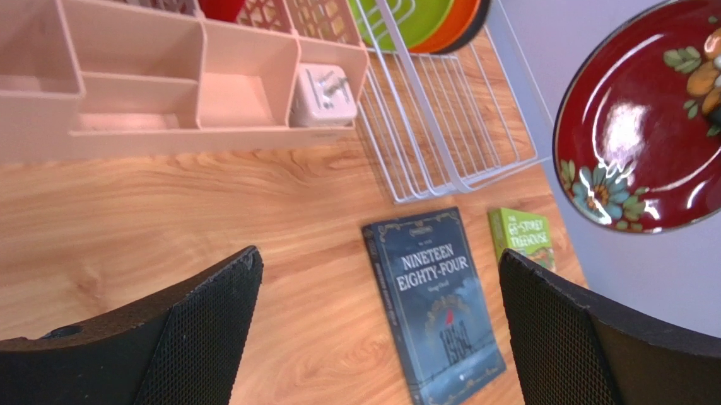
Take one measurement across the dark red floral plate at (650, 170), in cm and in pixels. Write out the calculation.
True span ≈ 15.4 cm
Opposite edges: (666, 2), (666, 229)
Span in the image = 229 − 2 = 227 px
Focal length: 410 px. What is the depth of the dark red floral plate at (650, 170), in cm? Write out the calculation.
Depth = focal length × true span ÷ span in the image = 410 × 15.4 ÷ 227 = 27.8 cm
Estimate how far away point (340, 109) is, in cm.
38.6
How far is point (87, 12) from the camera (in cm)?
23.6
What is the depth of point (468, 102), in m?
0.70
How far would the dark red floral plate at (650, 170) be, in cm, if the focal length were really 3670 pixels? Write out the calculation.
Depth = focal length × true span ÷ span in the image = 3670 × 15.4 ÷ 227 = 249.0 cm
